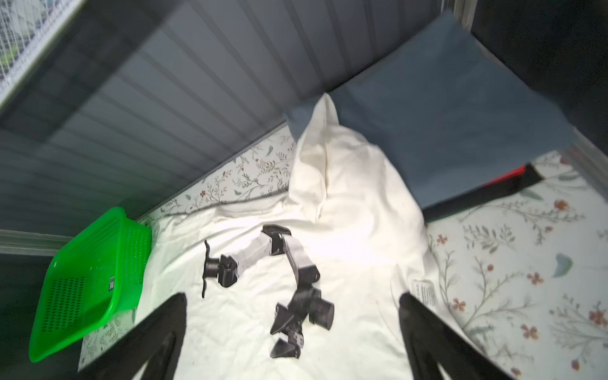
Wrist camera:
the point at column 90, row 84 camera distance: 35.0 cm
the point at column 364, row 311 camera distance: 31.2 cm
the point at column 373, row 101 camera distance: 31.0 cm
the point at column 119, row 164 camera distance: 50.8 cm
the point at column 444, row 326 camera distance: 7.3 cm
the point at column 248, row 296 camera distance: 40.7 cm
